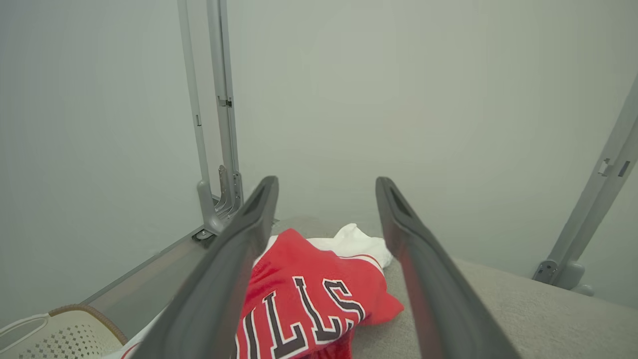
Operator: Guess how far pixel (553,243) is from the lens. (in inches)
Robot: Approximately 21.9 in.
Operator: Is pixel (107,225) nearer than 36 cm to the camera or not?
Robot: Nope.
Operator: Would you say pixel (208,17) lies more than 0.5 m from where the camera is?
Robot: Yep.
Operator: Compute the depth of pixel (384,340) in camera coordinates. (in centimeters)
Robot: Approximately 25.4 cm.
